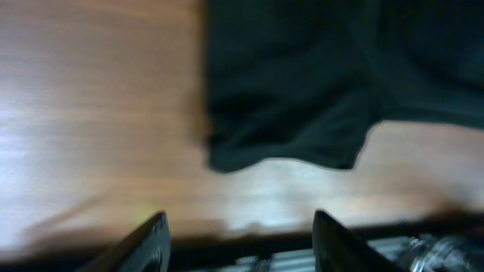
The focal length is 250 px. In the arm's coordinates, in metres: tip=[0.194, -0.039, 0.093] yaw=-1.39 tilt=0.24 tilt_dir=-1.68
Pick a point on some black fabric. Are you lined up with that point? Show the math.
Black fabric: pixel (327, 66)
Spot straight below the gripper: (210, 111)
Error right in the image ~ 0.093 m
Error up in the image ~ 0.029 m
Image right, in the arm's axes = (cos(yaw), sin(yaw)) = (cos(-1.39), sin(-1.39)) = (0.180, -0.984)
Image up, in the arm's axes = (-sin(yaw), cos(yaw)) = (0.984, 0.180)
Move = error right * image right + error up * image up = 0.093 * (0.180, -0.984) + 0.029 * (0.984, 0.180) = (0.045, -0.086) m
Target = tip + move = (0.194, -0.039) + (0.045, -0.086) = (0.239, -0.125) m
Length of the move = sqrt(0.045**2 + (-0.086)**2) = 0.097 m
Lined up (within 0.02 m)? 0.097 >= 0.02, so no
